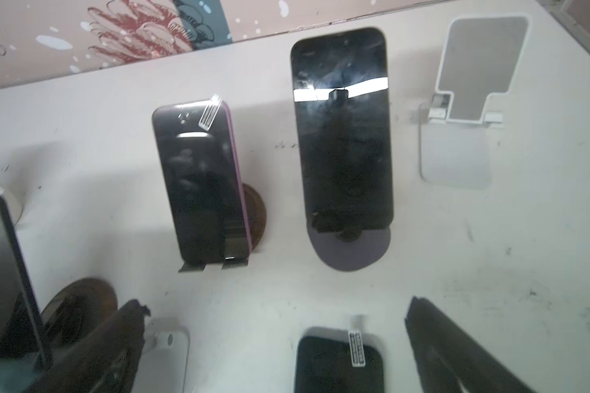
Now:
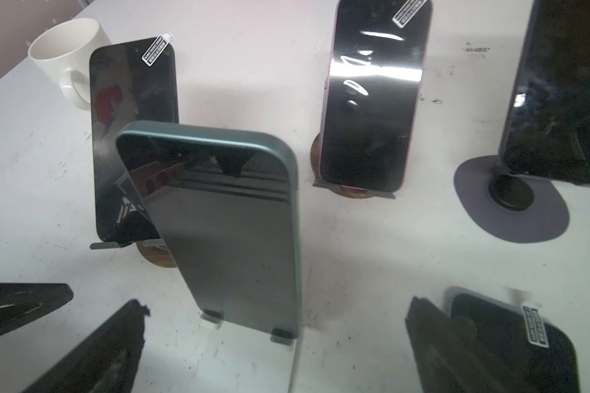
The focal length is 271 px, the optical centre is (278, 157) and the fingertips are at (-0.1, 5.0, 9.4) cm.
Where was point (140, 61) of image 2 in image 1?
out of view
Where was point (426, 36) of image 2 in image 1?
[229, 131]
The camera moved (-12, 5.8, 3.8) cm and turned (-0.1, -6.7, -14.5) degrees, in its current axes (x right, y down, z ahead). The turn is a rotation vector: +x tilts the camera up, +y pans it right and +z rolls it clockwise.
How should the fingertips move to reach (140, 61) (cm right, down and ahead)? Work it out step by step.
In image 1: out of view, so can't triangulate
Estimated depth ≈ 21.3 cm
Right of the camera ≈ -10.9 cm
Down from the camera ≈ -7.1 cm
From the fingertips = (right, down, depth) − fingertips = (-10.9, -7.1, 21.3) − (-0.1, 5.0, 9.4) = (-10.8, -12.1, 11.9) cm
If I closed now, would that point be between the fingertips? no
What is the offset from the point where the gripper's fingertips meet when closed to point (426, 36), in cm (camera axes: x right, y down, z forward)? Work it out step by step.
In image 1: (229, 131)
Lens distortion: small
Corrected for the turn = (229, 131) rotated by (0.1, 6.7, 14.5) degrees = (269, 124)
Parallax in x = 269 − 426 = -157 px
Pixels from centre = 269 − 278 = -9 px
Depth = (focal length × move right − pixels from centre × move ahead) / parallax = (271 × (-12) − (-9) × 3.8) / (-157) = (-3252 − (-34.2)) / (-157) = -3217.8 / (-157) = 20.5 cm
Right of the camera ≈ 11.2 cm
Down from the camera ≈ -8.6 cm
From the fingertips = (right, down, depth) − fingertips = (11.2, -8.6, 20.5) − (-0.1, 5.0, 9.4) = (11.3, -13.6, 11.1) cm
If I closed now, would that point be between the fingertips? no
